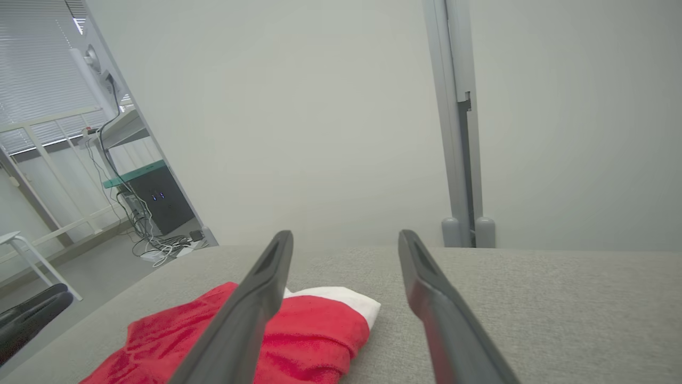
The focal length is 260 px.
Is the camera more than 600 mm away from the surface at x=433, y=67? no
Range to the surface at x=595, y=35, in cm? 36.4 cm
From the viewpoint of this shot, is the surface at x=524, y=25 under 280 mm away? no
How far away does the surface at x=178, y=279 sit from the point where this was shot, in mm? 463 mm
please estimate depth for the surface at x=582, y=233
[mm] 499 mm
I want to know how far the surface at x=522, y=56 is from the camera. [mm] 420 mm
